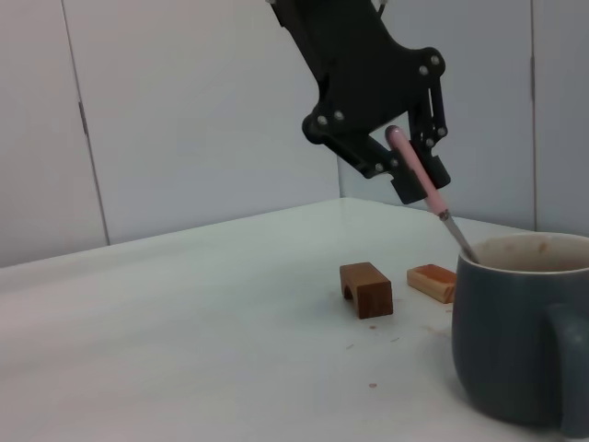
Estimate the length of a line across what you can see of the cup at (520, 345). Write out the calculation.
Physical size ≈ 11.4 cm
Edges: (520, 234), (520, 424)
Size in the image = 424 - 234 = 190 px
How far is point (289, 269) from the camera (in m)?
0.615
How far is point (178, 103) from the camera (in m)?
0.833
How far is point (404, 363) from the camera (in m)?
0.380
